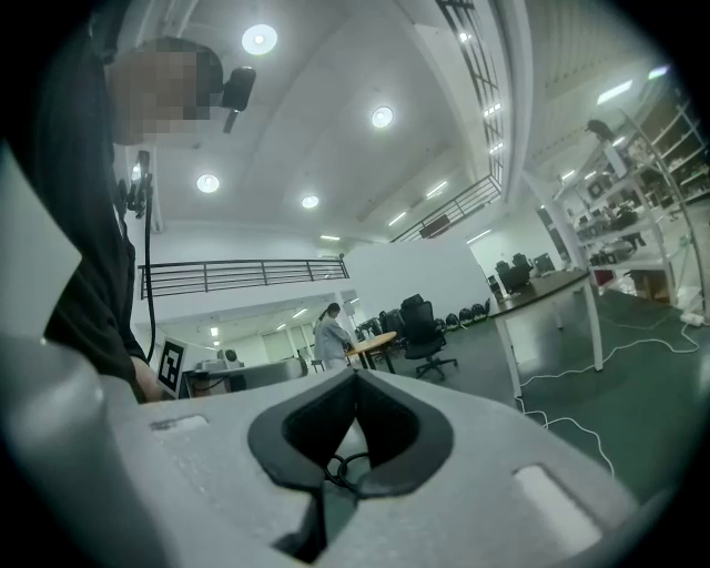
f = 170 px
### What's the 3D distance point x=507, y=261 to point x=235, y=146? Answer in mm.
7938 mm

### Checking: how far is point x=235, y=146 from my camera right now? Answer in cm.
248.2 cm

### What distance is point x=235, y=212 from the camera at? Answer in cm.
384.1 cm

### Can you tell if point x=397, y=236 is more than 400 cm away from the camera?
yep

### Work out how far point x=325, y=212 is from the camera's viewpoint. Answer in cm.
527.8 cm

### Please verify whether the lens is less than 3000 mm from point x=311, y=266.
nope

